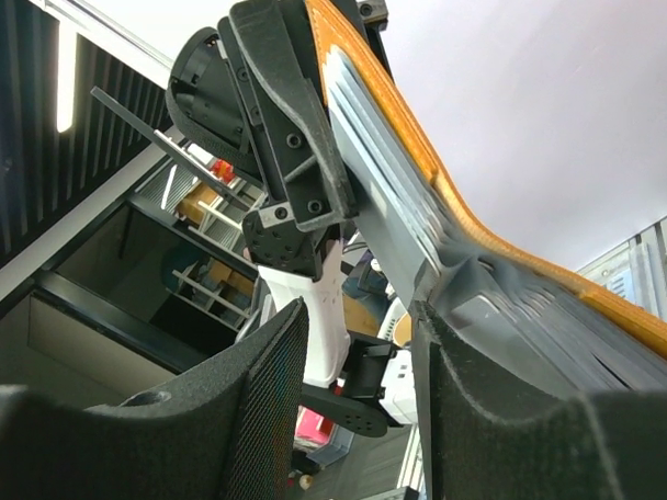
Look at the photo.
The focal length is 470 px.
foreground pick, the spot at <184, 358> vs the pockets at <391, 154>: the pockets at <391, 154>
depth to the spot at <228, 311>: 4.65 m
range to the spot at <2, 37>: 2.57 m
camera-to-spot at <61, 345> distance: 4.13 m
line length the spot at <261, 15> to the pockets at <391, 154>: 0.12 m
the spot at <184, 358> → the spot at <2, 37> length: 2.54 m
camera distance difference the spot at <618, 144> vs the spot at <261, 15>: 0.35 m
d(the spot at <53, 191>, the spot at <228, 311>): 1.76 m
